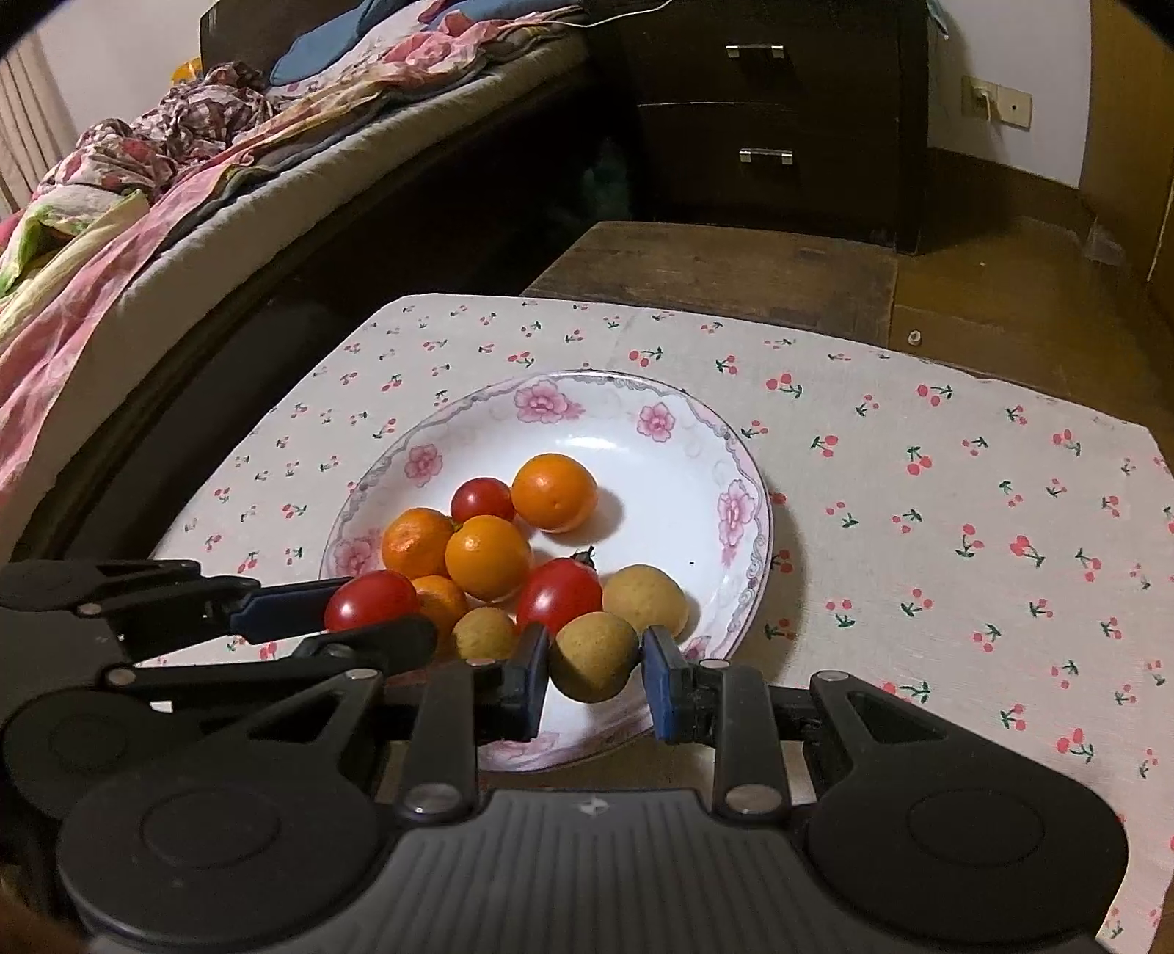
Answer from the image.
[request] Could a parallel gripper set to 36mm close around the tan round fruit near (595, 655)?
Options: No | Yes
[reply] Yes
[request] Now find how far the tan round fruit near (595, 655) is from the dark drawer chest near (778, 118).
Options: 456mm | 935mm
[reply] 935mm
